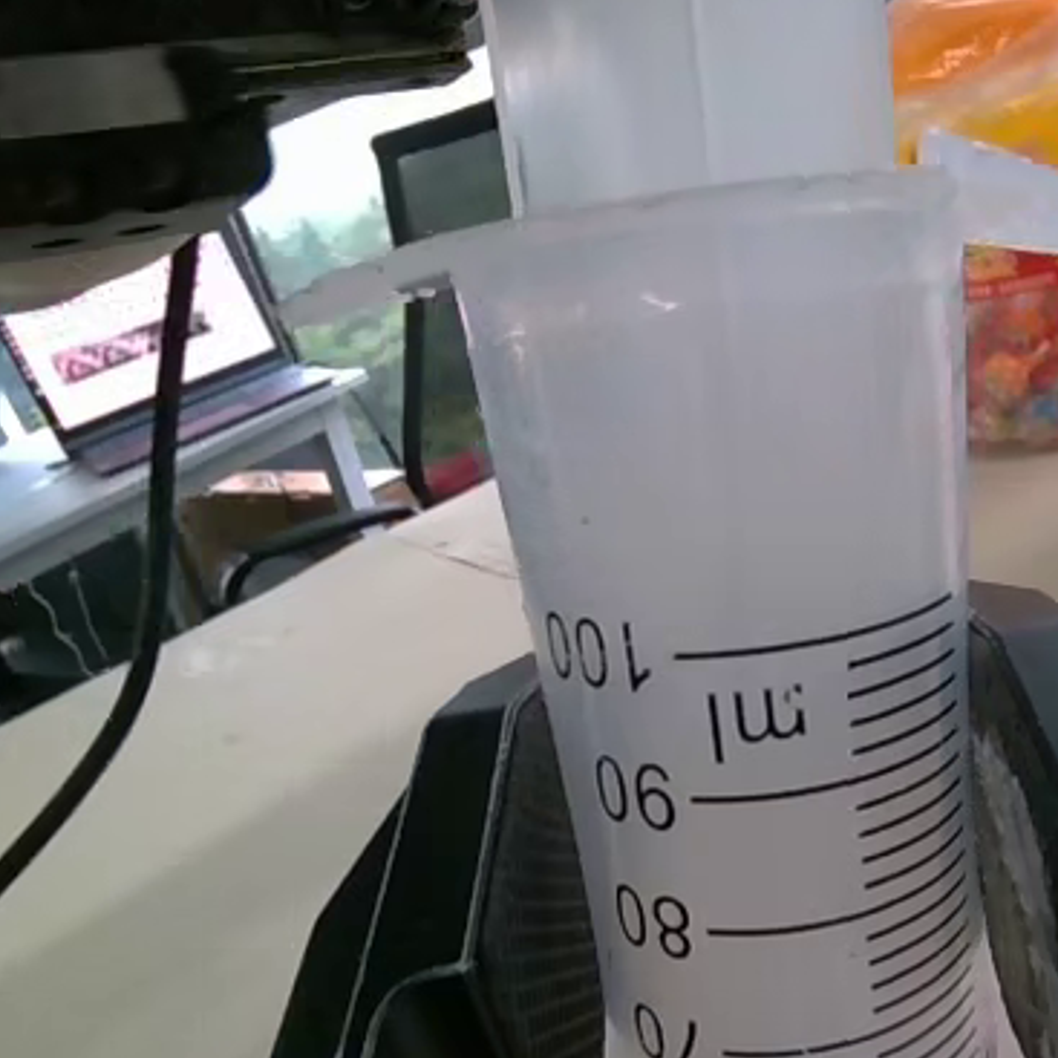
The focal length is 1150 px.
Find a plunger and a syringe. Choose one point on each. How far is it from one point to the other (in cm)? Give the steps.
Plunger: at (681, 47), depth ≈ 6.9 cm
Syringe: at (756, 742), depth ≈ 7.5 cm
Difference across the image ≈ 4.3 cm
Depth difference = 7.5 − 6.9 = 0.6 cm
Total distance = √(difference across the image² + depth difference²) = √(4.3² + 0.6²) = 4.3 cm
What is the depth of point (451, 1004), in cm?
6.2
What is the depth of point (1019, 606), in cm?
8.7
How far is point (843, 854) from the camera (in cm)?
7.8
